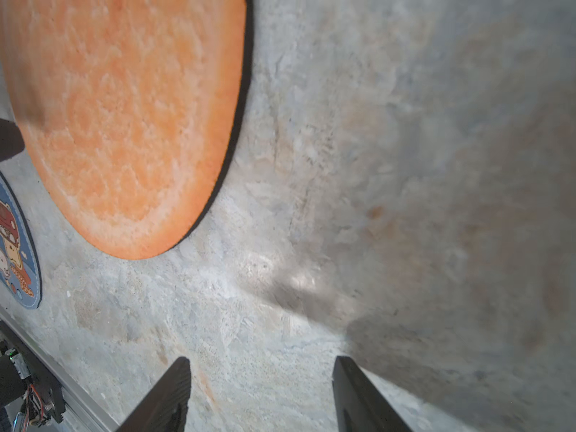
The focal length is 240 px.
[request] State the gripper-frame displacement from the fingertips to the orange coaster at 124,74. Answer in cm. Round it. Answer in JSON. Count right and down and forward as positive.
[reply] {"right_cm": -7, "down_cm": -10, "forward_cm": 7}
